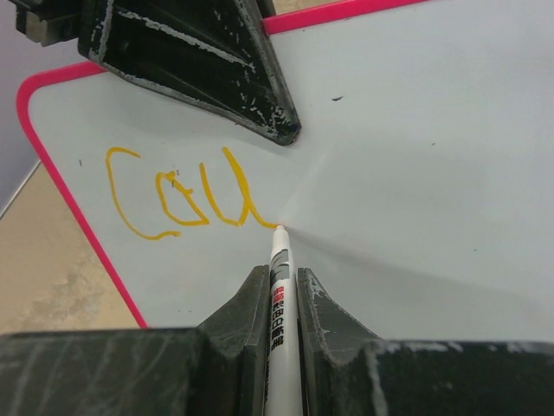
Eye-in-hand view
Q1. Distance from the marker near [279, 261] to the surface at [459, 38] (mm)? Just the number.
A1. 105

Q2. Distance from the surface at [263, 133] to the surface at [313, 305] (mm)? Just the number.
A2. 85

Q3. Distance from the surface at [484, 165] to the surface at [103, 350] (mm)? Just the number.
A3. 162

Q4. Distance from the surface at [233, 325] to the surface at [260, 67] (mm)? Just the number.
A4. 100

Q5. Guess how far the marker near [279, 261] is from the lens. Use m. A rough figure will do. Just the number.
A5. 0.14

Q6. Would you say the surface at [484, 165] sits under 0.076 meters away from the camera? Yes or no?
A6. No.

